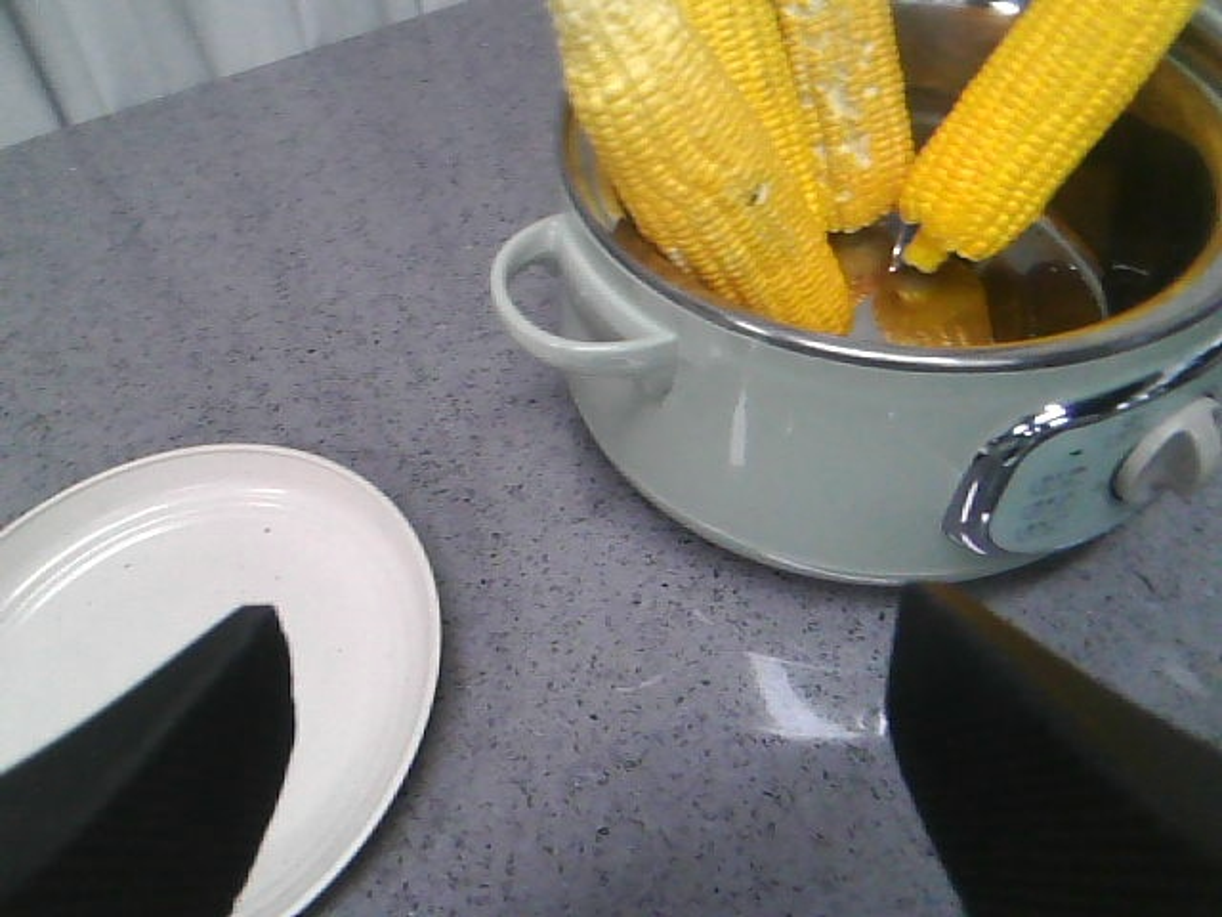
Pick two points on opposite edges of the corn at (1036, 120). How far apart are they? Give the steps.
Actual size ≈ 4.7 cm
Edge pixels: (976, 75), (1083, 155)
Apparent size = sqrt((1083 - 976)^2 + (155 - 75)^2) = 134 px
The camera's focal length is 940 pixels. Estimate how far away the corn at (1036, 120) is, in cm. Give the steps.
Distance = focal length * actual size / apparent size = 940 * 4.7 / 134 = 33.0 cm
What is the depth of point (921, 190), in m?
0.361
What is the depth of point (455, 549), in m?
0.384
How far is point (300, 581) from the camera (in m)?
0.368
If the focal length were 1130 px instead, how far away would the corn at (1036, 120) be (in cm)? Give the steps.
Distance = focal length * actual size / apparent size = 1130 * 4.7 / 134 = 39.6 cm
